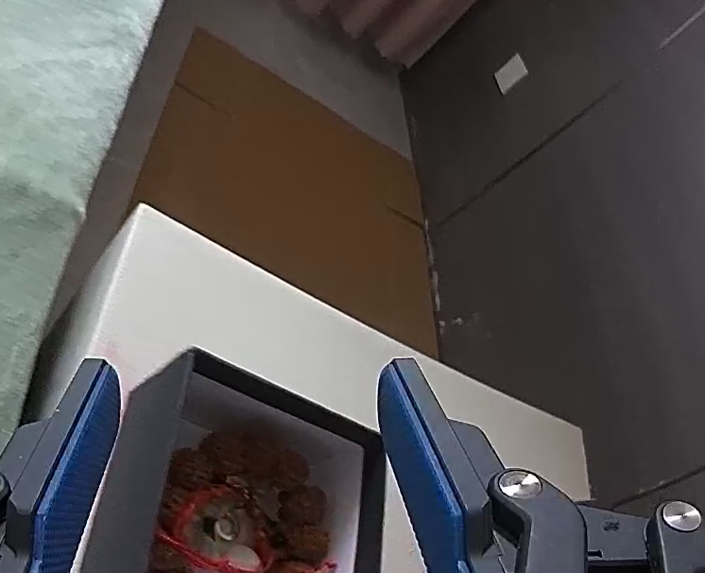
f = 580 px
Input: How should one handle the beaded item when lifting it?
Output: Gently, without snagging the string.
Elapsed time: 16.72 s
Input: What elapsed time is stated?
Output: 16.72 seconds
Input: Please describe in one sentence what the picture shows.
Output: A gripper with blue-lined fingers is positioned over an open dark-rimmed box holding brown, rough-textured beads and red string on a white surface, with a brown sheet and a dark floor or wall beyond.
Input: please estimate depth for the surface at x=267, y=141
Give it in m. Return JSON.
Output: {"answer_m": 1.128}
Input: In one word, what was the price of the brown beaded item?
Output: Unknown
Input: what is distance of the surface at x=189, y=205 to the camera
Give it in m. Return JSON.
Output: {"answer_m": 0.906}
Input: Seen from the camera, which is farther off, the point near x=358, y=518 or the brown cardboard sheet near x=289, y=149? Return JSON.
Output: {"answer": "brown cardboard sheet"}
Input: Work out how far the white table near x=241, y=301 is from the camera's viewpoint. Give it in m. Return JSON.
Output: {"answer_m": 0.307}
